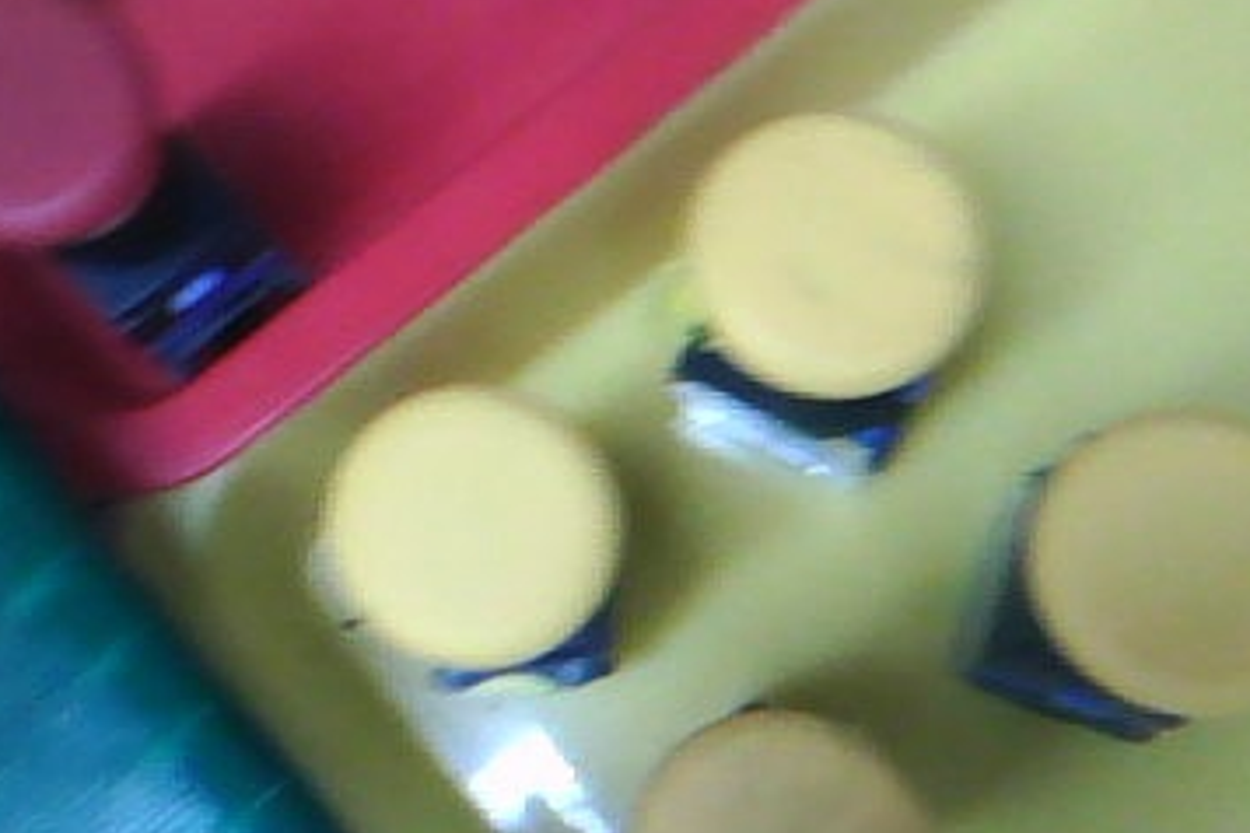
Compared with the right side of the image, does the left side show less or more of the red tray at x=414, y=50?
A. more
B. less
A.
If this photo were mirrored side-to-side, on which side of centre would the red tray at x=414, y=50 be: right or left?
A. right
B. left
A.
